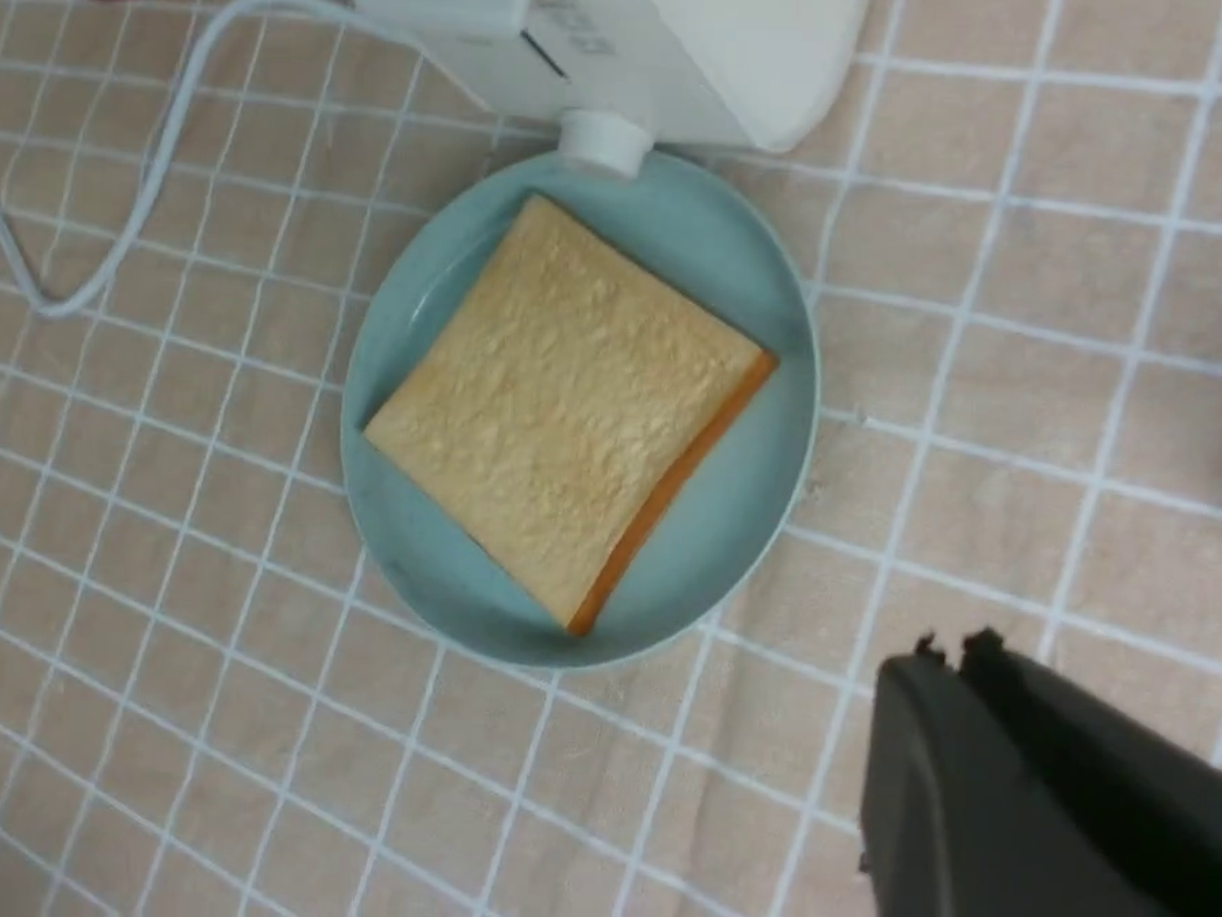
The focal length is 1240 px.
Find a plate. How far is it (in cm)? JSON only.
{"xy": [675, 216], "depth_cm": 44.3}
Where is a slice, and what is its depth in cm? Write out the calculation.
Location: (583, 381)
Edge pixels: (471, 536), (654, 278)
Span in the image = sqrt((654 - 471)**2 + (536 - 278)**2) = 316 px
Physical span ~ 11.2 cm
Depth = focal length * physical span / span in the image = 1240 * 11.2 / 316 = 43.9 cm
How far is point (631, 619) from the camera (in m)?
0.422
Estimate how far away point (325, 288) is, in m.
0.543
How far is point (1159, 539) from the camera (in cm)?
35.8
